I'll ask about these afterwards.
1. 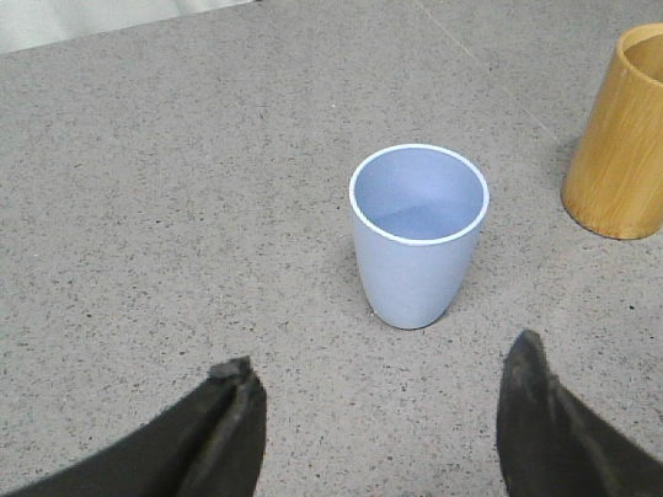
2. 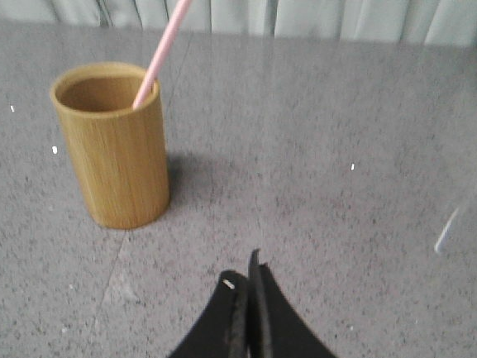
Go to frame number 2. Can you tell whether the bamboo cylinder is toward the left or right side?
left
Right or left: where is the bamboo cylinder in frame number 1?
right
